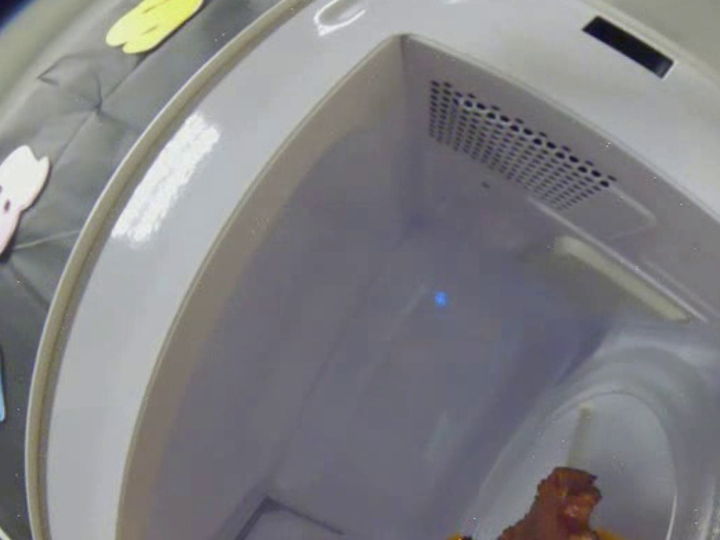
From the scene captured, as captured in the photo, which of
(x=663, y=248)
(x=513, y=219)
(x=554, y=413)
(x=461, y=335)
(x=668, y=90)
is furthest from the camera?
(x=461, y=335)

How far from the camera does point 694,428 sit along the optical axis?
0.454ft

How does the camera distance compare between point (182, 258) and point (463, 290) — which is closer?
point (182, 258)

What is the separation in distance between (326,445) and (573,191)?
300 mm

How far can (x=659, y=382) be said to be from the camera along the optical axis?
0.180 metres

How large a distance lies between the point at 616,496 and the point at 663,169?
178 mm

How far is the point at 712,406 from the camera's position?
13.5 centimetres

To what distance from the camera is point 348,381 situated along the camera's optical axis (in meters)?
0.343

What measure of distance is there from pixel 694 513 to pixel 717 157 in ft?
0.483

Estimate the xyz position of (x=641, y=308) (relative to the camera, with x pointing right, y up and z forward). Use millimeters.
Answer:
(130, -16, 177)

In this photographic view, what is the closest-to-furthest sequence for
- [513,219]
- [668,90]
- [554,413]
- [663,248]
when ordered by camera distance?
[668,90] → [663,248] → [513,219] → [554,413]

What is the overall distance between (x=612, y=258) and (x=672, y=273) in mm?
25

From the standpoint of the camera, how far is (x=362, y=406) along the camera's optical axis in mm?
339

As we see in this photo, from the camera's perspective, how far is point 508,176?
0.138 m

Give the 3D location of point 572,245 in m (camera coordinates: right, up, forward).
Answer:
(0.081, 0.013, 0.159)

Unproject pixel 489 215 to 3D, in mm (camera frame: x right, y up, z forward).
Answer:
(56, 29, 193)

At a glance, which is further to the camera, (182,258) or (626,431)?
(626,431)

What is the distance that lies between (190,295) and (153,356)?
0.017 metres

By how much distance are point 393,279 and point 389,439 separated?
0.477 feet

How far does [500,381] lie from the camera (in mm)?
326

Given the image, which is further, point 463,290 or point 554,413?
point 463,290

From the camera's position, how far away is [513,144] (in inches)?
4.54

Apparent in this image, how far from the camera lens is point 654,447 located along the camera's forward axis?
6.14 inches
